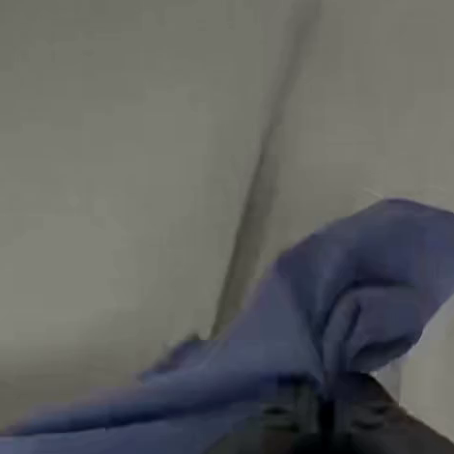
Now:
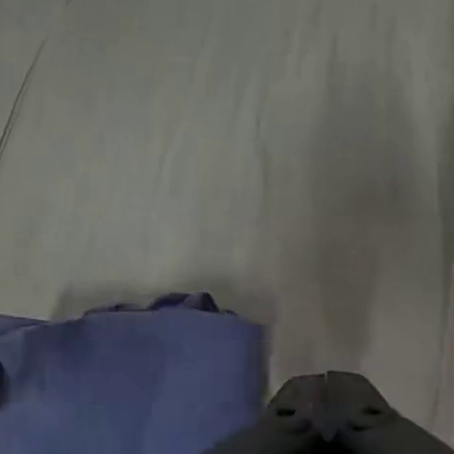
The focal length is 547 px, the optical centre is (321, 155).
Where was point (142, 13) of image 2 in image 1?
out of view
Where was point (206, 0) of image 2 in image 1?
out of view
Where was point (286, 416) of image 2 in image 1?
on the gripper
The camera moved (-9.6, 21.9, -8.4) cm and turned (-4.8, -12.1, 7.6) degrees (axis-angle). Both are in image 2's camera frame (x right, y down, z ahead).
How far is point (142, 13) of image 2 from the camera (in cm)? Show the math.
Match in image 1: out of view, so can't triangulate
Estimated depth ≈ 50.6 cm
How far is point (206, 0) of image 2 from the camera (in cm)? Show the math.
Match in image 1: out of view, so can't triangulate
Estimated depth ≈ 46.2 cm
